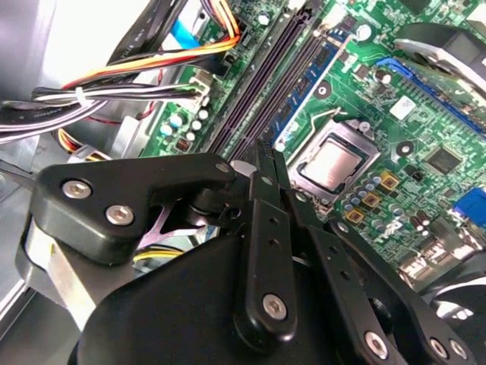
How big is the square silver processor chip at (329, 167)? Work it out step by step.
Physical span: about 3.2 cm
Opposite edges: (319, 184), (344, 146)
Span in the image = sqrt((344 - 319)^2 + (184 - 146)^2) = 45 px
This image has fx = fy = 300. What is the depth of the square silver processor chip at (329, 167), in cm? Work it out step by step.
Distance from the camera = focal length * physical span / span in the image = 300 * 3.2 / 45 = 21.3 cm
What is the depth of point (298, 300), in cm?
8.0
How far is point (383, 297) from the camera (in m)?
0.100
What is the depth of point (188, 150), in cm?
20.8
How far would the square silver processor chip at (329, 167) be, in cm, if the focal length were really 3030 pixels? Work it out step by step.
Distance from the camera = focal length * physical span / span in the image = 3030 * 3.2 / 45 = 215.5 cm
